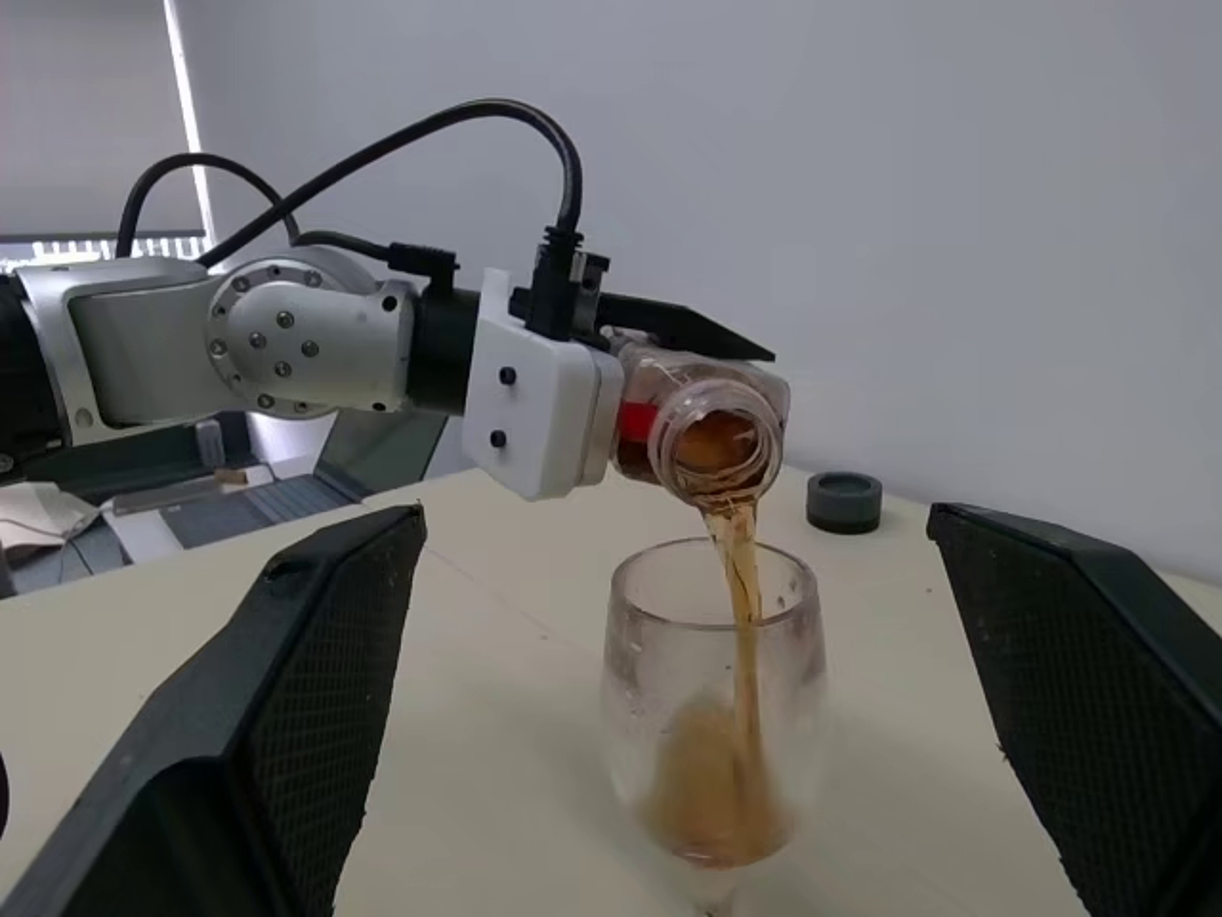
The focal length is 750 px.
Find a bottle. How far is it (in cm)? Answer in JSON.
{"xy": [701, 421], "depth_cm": 21.4}
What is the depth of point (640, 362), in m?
0.225
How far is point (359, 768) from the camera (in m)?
0.076
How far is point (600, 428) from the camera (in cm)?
22.2
